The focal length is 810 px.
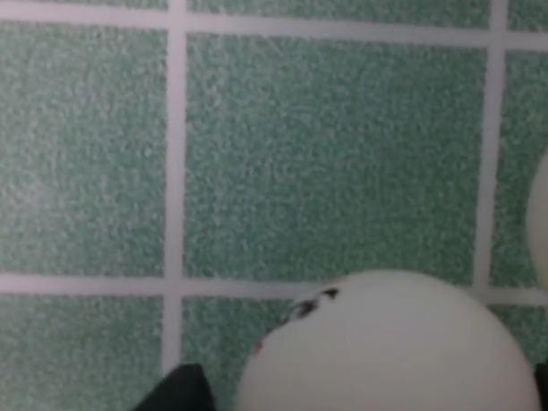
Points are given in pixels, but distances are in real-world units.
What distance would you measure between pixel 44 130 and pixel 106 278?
0.078 ft

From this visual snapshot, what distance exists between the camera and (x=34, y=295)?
0.125 metres

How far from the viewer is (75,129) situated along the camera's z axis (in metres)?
0.123

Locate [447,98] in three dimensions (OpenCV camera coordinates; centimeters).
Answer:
(2.6, -1.6, 12.1)

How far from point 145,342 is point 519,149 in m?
0.065

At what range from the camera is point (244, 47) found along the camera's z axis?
121mm

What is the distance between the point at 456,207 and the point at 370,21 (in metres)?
0.031

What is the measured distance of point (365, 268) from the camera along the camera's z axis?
12.4 centimetres

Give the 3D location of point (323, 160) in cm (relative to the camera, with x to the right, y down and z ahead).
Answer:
(0.8, -0.7, 12.2)

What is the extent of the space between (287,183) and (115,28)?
34 millimetres

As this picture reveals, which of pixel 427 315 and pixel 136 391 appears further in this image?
pixel 136 391

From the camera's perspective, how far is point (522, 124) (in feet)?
0.399

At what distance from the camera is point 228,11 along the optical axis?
12.1 centimetres

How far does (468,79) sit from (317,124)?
0.024m

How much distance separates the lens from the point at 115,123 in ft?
0.403

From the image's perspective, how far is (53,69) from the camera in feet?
0.402

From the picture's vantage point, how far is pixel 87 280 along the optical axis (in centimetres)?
12.5

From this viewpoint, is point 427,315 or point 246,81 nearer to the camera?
point 427,315

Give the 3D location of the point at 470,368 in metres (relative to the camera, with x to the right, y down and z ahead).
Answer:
(0.023, 0.019, 0.092)

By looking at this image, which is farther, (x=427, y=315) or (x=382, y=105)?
(x=382, y=105)
